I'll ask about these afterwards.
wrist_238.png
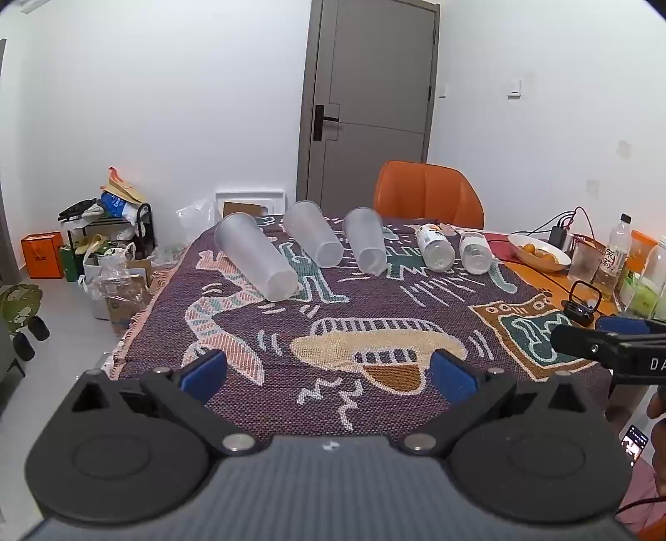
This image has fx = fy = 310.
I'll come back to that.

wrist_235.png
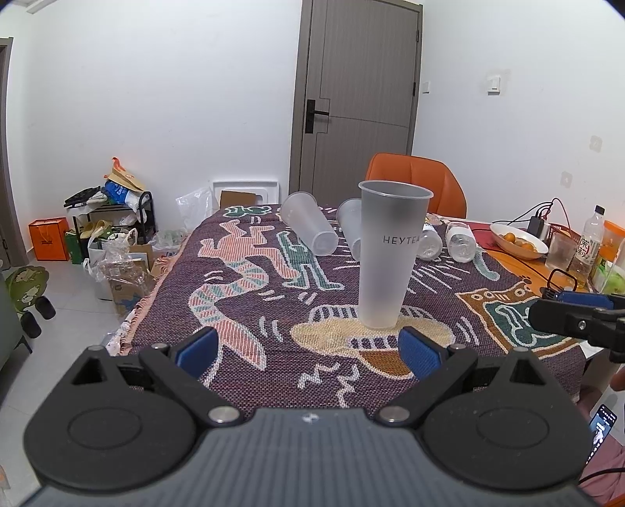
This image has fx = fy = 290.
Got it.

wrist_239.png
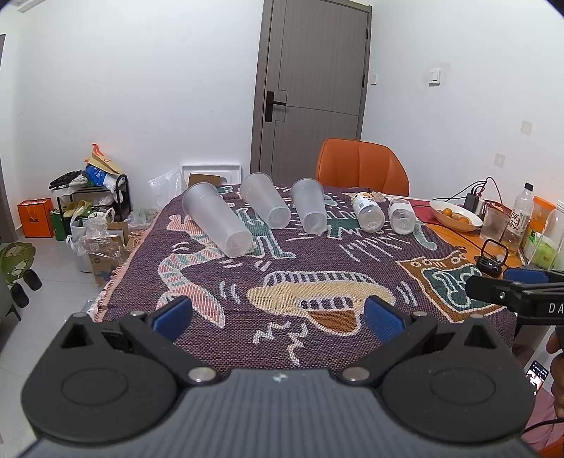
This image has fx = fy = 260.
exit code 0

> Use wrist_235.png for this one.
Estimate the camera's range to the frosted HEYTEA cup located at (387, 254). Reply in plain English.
The depth is 0.305 meters.
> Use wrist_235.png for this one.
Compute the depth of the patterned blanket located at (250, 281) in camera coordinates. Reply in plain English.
It's 0.436 meters away.
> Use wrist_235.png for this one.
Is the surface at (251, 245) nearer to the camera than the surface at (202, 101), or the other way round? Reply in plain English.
The surface at (251, 245), it seems.
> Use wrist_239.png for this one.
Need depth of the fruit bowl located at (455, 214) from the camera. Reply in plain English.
0.701 meters from the camera.
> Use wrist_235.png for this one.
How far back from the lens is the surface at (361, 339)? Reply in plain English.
It's 0.342 meters away.
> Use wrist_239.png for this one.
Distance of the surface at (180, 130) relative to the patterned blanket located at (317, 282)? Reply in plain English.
Estimated: 1.724 meters.
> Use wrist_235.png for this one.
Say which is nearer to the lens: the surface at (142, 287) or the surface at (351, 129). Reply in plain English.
Looks like the surface at (142, 287).
